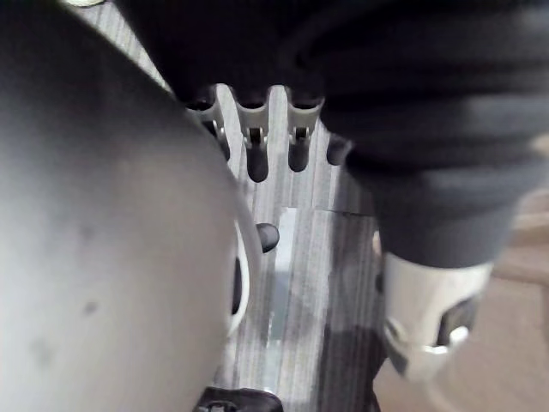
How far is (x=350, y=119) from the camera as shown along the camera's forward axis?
2.38 inches

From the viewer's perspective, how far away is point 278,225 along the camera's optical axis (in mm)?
620

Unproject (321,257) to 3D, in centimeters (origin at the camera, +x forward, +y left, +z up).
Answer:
(61.1, -9.3, -10.2)

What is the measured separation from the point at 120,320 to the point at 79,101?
0.058 metres

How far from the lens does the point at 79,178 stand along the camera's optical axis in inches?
2.58

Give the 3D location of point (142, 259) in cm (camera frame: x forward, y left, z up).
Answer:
(7.7, 4.1, -1.4)

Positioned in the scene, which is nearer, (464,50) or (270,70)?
(464,50)

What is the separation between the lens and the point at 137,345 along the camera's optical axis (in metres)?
0.075

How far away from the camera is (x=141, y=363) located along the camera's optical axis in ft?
0.252

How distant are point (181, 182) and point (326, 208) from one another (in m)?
0.554

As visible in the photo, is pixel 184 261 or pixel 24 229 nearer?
pixel 24 229

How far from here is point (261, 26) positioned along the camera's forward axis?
49 mm

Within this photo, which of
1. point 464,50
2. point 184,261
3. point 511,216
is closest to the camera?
point 464,50

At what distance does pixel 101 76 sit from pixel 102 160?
0.024m

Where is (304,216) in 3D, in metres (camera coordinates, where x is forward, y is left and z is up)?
(0.624, -0.054, -0.007)

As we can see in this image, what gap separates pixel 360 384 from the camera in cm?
57.8

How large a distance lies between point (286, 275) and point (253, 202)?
19.2cm

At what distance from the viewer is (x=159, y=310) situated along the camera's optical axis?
82 mm

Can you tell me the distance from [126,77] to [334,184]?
0.587 m

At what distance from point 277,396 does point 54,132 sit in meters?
0.652

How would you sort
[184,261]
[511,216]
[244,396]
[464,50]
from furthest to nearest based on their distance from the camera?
[244,396]
[184,261]
[511,216]
[464,50]

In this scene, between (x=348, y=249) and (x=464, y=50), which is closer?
(x=464, y=50)

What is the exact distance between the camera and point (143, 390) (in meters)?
0.078
